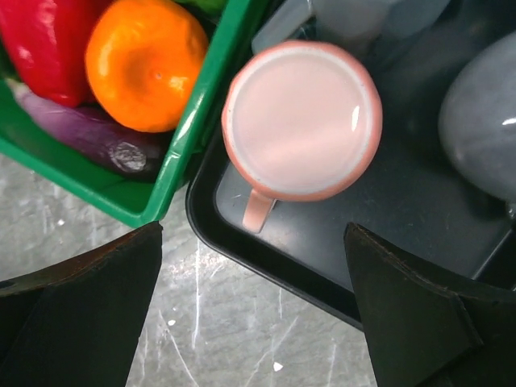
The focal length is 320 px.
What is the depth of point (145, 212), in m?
0.210
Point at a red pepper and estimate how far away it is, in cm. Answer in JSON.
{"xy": [45, 34], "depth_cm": 19.5}
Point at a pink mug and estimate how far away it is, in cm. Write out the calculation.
Pixel: (301, 114)
Endpoints: (229, 157), (374, 86)
Span in pixels = √((374 - 229)² + (157 - 86)²) = 161 px
True span ≈ 7.9 cm
Depth = focal length × true span / span in pixels = 320 × 7.9 / 161 = 15.7 cm
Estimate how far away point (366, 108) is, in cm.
14.8
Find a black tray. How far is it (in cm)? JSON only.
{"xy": [411, 197], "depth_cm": 23.7}
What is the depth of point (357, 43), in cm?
15.1
